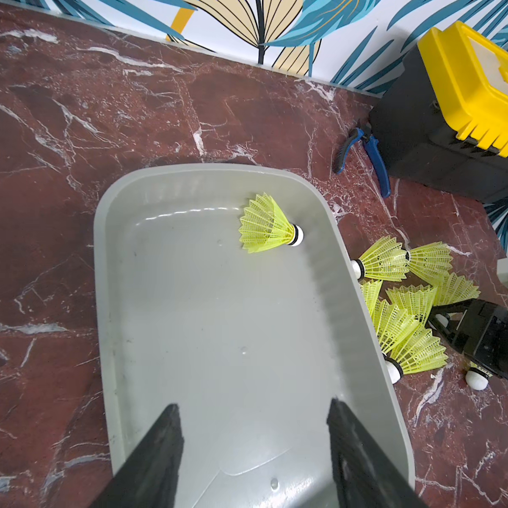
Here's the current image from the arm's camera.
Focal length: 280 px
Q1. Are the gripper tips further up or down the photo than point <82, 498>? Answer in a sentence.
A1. In the photo, the gripper tips appear further up.

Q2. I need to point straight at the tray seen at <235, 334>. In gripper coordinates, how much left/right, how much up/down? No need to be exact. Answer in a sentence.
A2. You'd move 0.02 metres left and 0.13 metres down.

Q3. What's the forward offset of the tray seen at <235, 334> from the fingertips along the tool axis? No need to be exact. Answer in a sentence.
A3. The tray is 0.18 metres ahead.

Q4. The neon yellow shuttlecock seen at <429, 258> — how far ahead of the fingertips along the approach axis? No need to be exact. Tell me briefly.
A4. Looks like 0.32 metres.

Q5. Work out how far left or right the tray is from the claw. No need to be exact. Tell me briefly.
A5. 0.02 metres left, more or less.

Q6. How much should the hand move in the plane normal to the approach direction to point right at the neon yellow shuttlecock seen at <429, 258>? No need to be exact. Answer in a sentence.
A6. Go 0.26 metres right and 0.11 metres down.

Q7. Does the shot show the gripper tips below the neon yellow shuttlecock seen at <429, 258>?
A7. Yes.

